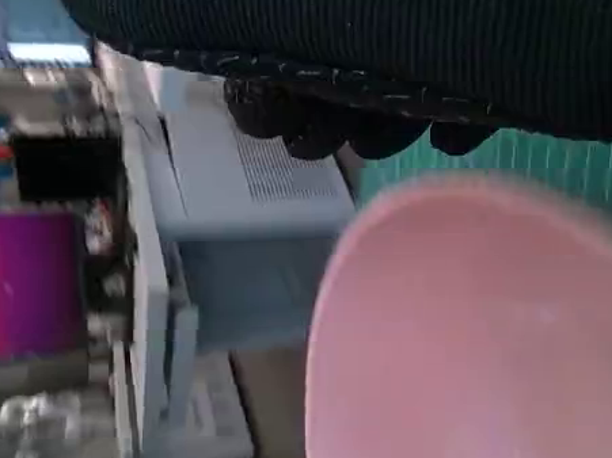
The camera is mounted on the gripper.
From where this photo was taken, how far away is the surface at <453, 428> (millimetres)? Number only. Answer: 169
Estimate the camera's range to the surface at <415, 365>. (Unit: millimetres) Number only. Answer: 164
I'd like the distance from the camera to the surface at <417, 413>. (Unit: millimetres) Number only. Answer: 172
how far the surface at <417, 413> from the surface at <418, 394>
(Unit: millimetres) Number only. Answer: 7
